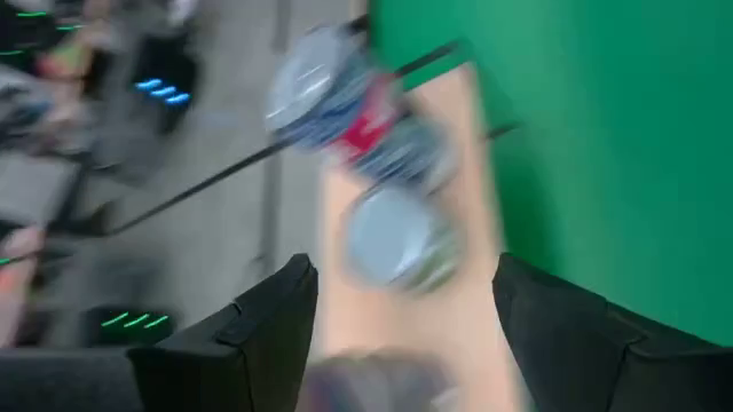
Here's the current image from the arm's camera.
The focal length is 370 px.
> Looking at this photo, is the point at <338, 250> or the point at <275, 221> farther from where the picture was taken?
point at <275, 221>
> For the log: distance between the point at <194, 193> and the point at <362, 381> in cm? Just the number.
297.6
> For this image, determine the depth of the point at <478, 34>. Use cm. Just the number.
55.1
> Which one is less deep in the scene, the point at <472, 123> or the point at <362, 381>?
point at <362, 381>
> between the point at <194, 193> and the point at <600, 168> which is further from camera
point at <194, 193>
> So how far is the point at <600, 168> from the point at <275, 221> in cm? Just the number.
192.2
